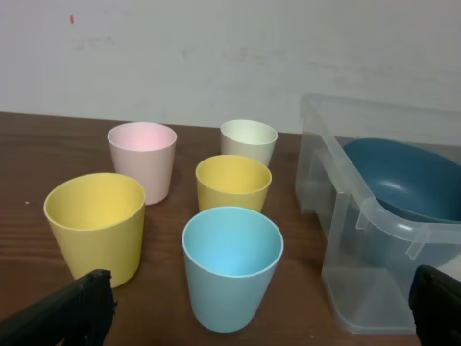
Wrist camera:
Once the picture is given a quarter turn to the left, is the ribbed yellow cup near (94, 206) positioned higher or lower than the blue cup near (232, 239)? lower
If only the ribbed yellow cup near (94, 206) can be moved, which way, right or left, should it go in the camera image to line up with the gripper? right
